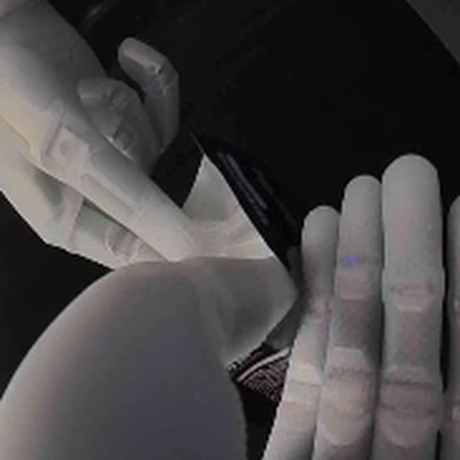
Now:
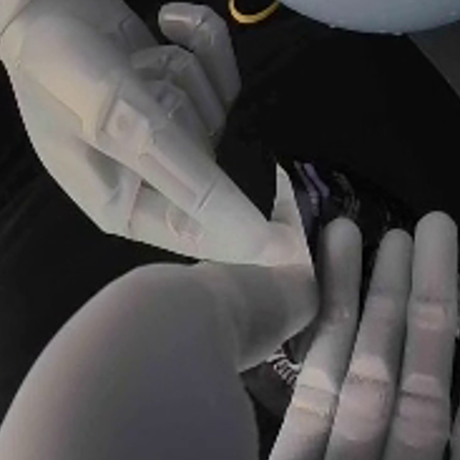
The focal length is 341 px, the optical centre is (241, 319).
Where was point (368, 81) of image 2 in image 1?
[352, 38]
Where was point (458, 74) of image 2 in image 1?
[444, 22]
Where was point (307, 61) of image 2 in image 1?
[290, 18]
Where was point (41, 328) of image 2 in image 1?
[23, 300]
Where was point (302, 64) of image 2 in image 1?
[285, 21]
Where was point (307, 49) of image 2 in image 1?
[290, 6]
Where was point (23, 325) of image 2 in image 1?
[6, 299]
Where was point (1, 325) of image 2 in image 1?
out of view
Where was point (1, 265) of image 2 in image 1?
out of view
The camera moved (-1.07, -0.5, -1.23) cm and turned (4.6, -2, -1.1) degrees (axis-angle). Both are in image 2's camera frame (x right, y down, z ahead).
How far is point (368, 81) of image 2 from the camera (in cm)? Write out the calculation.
In image 1: (352, 38)
Lens distortion: too large to triangulate
Depth by eye: about 63.3 cm
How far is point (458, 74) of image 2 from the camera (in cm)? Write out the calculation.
In image 1: (444, 22)
Lens distortion: too large to triangulate
Depth by eye: about 24.3 cm
